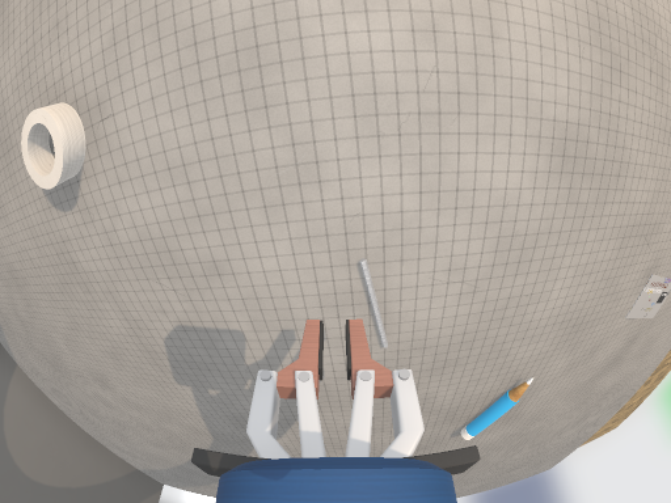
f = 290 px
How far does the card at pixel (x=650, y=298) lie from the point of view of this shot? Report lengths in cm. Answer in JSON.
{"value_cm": 17.1}
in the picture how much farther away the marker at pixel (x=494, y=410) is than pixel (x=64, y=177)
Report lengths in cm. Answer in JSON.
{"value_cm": 11.8}
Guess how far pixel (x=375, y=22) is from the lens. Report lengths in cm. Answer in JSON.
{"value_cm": 9.3}
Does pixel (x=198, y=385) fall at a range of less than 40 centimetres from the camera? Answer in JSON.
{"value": true}
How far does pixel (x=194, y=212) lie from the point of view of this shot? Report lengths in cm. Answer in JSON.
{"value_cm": 13.9}
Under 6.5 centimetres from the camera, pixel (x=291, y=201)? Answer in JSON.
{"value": false}
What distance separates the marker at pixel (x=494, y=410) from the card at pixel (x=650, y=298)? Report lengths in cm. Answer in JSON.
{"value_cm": 21.0}
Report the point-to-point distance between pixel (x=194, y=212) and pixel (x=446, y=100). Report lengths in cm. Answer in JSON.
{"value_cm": 13.4}
